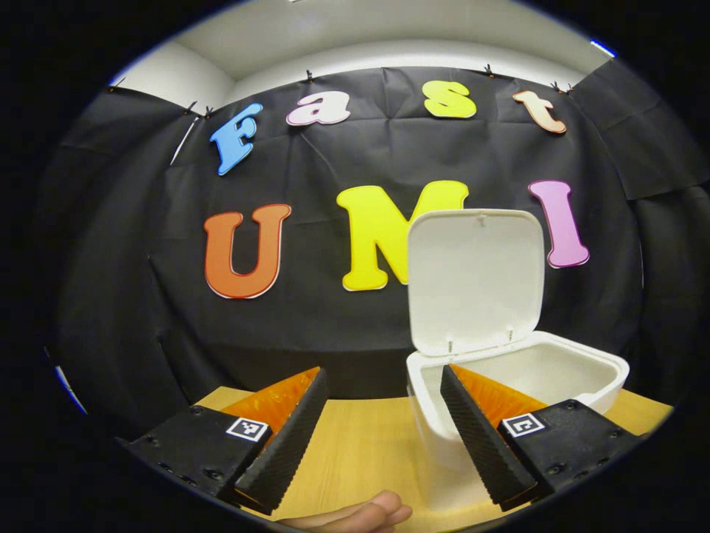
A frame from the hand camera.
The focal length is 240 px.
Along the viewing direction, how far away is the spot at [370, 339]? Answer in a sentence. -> I'd estimate 52.7 cm.
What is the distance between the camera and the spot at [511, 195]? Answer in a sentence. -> I'd estimate 52.0 cm.
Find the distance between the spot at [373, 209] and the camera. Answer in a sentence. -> I'd estimate 57.7 cm.
